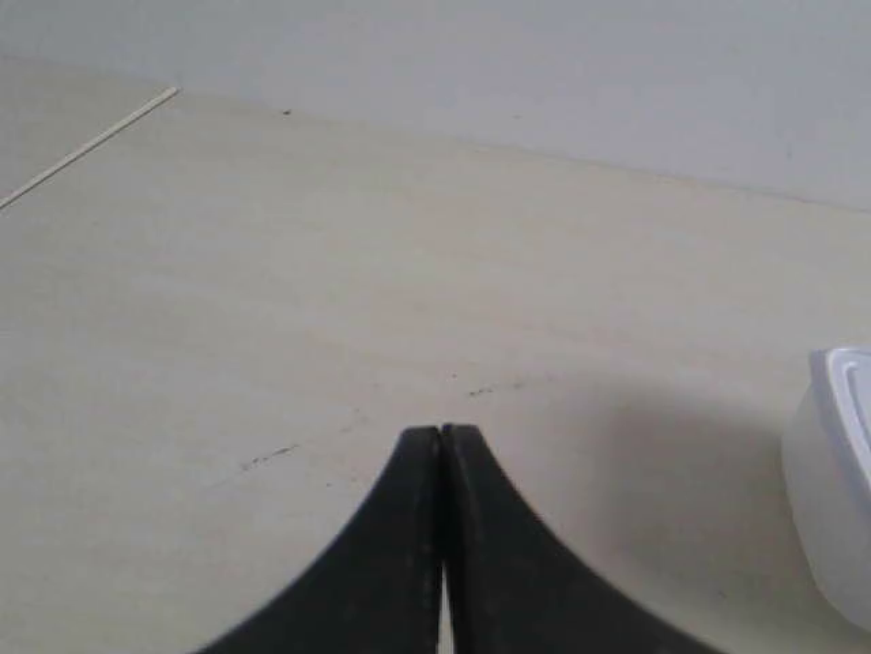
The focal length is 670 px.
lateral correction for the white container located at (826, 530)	Right
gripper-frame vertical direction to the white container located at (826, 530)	Down
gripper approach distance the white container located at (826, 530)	16.4cm
